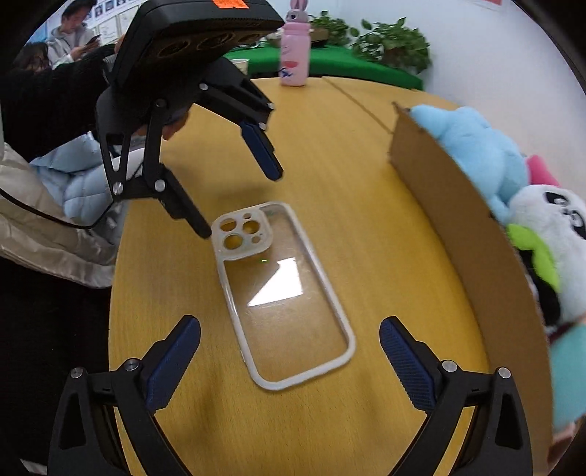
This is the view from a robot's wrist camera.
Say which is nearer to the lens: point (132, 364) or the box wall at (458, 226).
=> point (132, 364)
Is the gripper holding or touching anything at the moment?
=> The gripper in the foreground isn't holding anything; its fingers are open on either side of a phone case.
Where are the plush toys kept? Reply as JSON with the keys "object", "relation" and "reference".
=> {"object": "plush toys", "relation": "in", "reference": "cardboard box"}
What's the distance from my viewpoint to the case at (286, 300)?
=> 6.8 in
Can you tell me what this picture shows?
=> A clear phone case with a pale rim lies on a yellowish wooden table between dark gripper fingers, with another black gripper at the upper left and a cardboard box of plush toys on the right.
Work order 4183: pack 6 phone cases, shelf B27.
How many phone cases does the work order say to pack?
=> The work order says to pack 6 phone cases.
